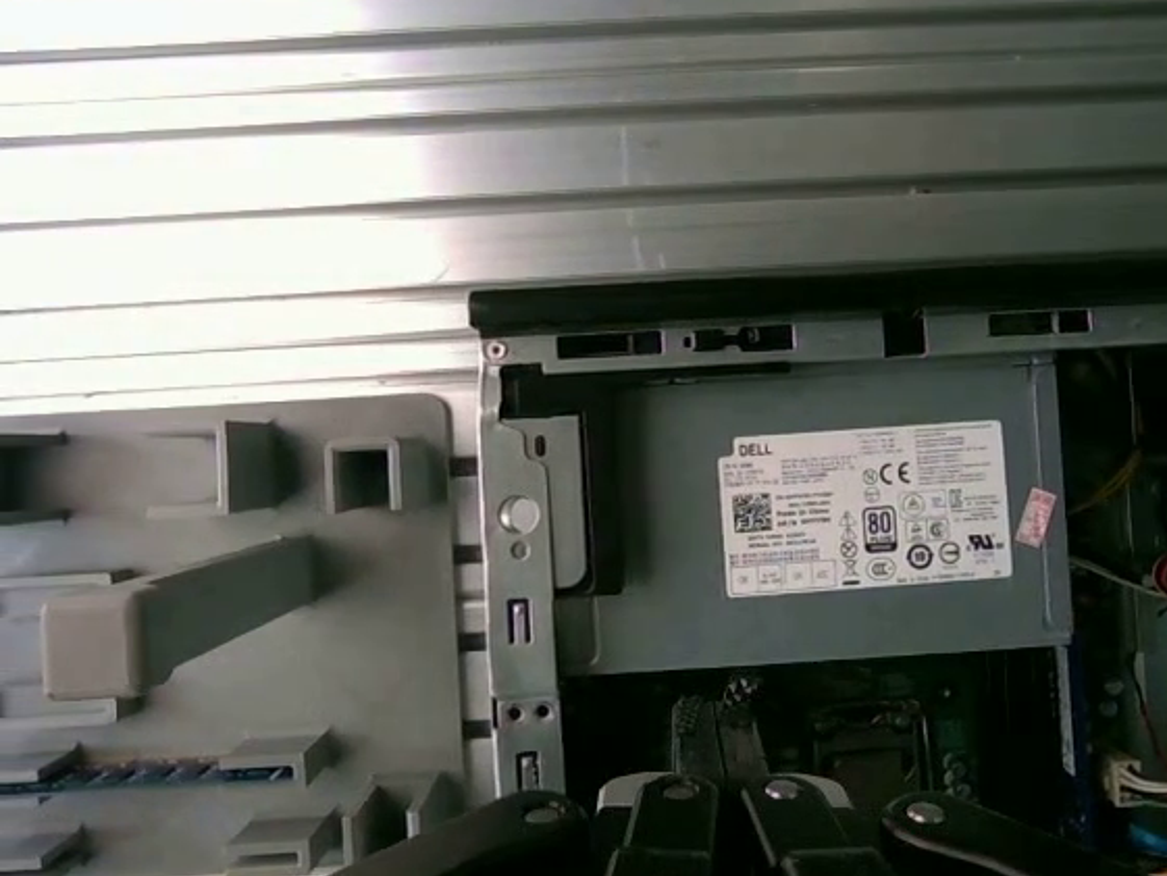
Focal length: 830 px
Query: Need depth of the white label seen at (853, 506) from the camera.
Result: 22.1 centimetres
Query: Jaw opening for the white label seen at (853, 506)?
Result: 4.1 centimetres
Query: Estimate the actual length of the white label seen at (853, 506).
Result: 7.7 centimetres
